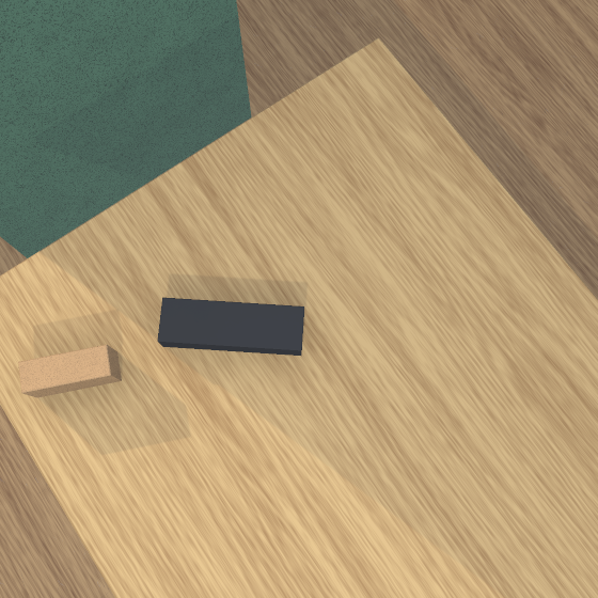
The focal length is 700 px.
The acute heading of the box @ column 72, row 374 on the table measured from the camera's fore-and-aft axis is 78°.
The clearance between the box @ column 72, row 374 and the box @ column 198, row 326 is 0.043 m.
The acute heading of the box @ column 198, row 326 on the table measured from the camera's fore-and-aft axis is 87°.
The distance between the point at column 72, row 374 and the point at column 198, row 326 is 0.117 m.
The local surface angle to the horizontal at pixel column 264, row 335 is 0°.
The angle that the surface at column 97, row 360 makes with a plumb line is 90°.
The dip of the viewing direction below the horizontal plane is 76°.
